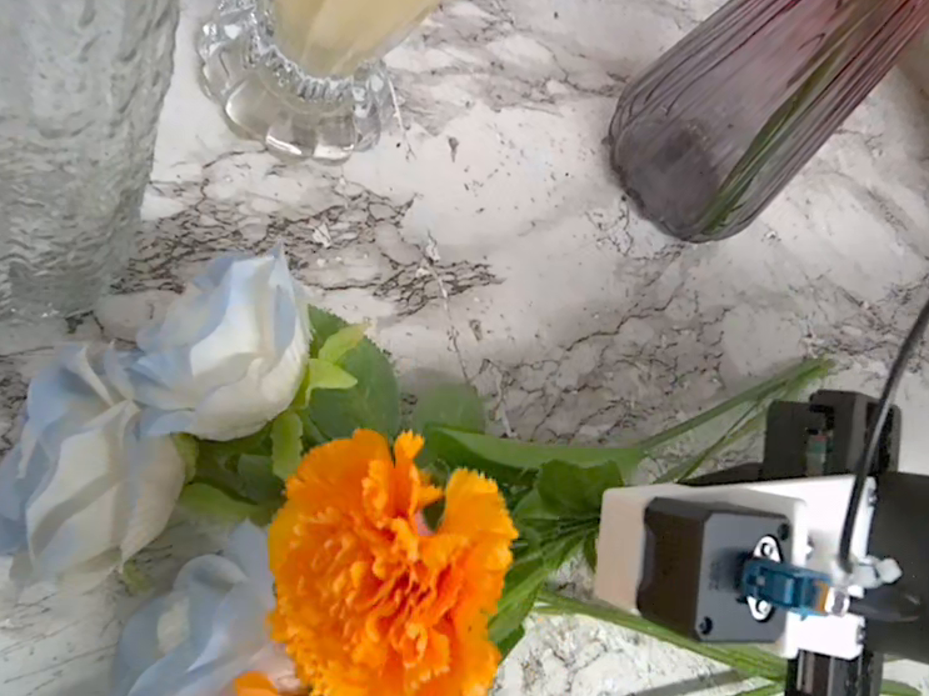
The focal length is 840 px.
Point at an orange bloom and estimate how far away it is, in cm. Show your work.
Position in the image: (390, 591)
Edge pixels: (274, 573), (496, 603)
Apparent size = √((496 − 274)² + (603 − 573)²) = 224 px
Actual size ≈ 5.2 cm
Depth = focal length × actual size ÷ apparent size = 840 × 5.2 ÷ 224 = 19.5 cm
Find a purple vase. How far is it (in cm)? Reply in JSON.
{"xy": [757, 86], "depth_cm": 39.3}
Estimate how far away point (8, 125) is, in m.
0.214
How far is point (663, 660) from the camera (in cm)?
37.6
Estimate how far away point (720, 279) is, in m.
0.491
